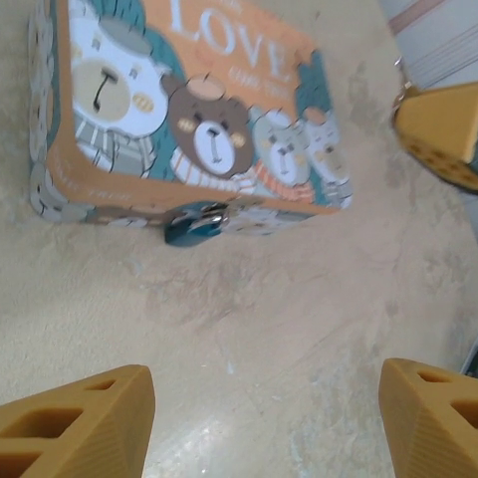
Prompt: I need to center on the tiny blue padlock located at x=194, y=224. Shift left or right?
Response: left

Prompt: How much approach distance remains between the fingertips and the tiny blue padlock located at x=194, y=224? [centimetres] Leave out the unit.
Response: 13.2

